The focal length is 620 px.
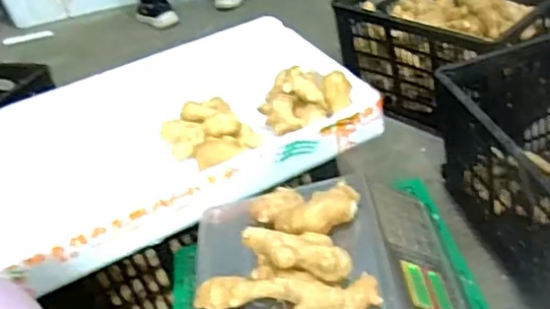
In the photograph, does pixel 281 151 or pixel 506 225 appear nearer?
pixel 281 151

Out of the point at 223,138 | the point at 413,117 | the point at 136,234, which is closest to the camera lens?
the point at 136,234

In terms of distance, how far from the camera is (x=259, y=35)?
48.94 inches

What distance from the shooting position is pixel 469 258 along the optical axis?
1.151 m

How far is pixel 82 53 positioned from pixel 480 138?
1.558m

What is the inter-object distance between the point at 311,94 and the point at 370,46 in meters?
0.588

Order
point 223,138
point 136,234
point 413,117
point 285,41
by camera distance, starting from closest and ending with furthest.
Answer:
point 136,234 < point 223,138 < point 285,41 < point 413,117

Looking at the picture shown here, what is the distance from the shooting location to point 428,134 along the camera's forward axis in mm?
1501

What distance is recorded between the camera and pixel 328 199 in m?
0.791

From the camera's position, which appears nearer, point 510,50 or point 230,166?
point 230,166

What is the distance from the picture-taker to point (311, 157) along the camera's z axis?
3.088ft

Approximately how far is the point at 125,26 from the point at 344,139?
1681 mm

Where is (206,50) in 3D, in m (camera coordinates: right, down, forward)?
(-0.128, -0.204, 1.245)

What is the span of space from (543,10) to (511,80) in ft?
0.655

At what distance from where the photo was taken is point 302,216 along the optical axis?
775 mm

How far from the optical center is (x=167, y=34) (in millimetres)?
2342

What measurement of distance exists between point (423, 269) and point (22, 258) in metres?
0.497

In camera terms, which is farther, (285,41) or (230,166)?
(285,41)

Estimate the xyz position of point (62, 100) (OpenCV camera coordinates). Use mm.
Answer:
(-358, -98, 1171)

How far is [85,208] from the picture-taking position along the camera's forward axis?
3.056ft

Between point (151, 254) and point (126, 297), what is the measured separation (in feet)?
0.292

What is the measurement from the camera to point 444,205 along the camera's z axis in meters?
1.269

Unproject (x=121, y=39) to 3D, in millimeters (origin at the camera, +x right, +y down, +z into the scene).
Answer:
(-533, -417, 2350)
